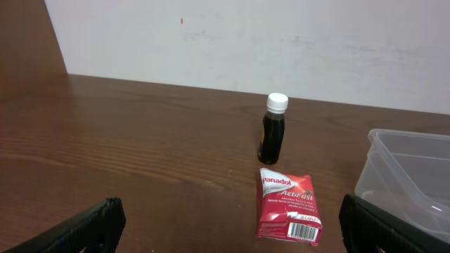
how far the white cap from gripper fingers
25.0 centimetres
I need to know whether the packet is less than 26 centimetres from the hand's fingertips. Yes or no?
yes
Sideways, where's the bottle compared to the fingertips?
6.7 centimetres to the right
What lateral offset separates the container at (x=403, y=183) from the gripper's fingertips?
17.7 centimetres to the right
How far ahead of the fingertips is the container at (x=403, y=183), measured along the gripper's pointing direction?
10.7 centimetres
Does the TCP fall short of the bottle after 54 centimetres along its heading? Yes or no?
no
